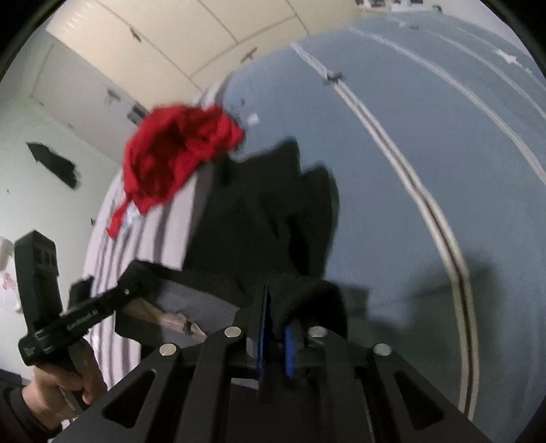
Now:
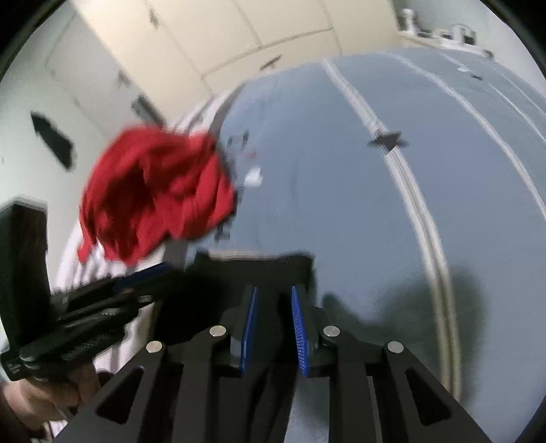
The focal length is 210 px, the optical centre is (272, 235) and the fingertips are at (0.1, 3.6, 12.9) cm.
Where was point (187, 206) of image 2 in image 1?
[212, 139]
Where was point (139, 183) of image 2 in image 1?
[174, 135]
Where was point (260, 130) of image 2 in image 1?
[252, 95]
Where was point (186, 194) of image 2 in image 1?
[210, 133]
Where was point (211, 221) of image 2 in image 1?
[230, 144]
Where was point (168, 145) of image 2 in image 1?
[192, 109]
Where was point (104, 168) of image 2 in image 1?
[146, 127]
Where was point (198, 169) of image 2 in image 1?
[215, 119]
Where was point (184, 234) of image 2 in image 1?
[212, 155]
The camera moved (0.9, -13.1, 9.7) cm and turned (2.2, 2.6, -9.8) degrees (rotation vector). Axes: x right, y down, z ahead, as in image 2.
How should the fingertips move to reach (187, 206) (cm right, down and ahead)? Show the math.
Match in image 1: (212, 139)
Lens distortion: too large to triangulate
Estimated depth ≈ 21.5 cm
Right of the camera ≈ -9.3 cm
Down from the camera ≈ -3.2 cm
From the fingertips = (right, down, depth) - fingertips = (-9.3, -3.2, 21.5) - (0.1, 3.6, 12.9) = (-9.4, -6.8, 8.6) cm
Between the fingers? no
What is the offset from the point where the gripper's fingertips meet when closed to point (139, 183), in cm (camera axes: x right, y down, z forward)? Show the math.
Match in image 1: (174, 135)
Lens distortion: too large to triangulate
Estimated depth ≈ 21.6 cm
Right of the camera ≈ -16.4 cm
Down from the camera ≈ -6.4 cm
From the fingertips = (right, down, depth) - fingertips = (-16.4, -6.4, 21.6) - (0.1, 3.6, 12.9) = (-16.5, -10.0, 8.7) cm
Between the fingers? no
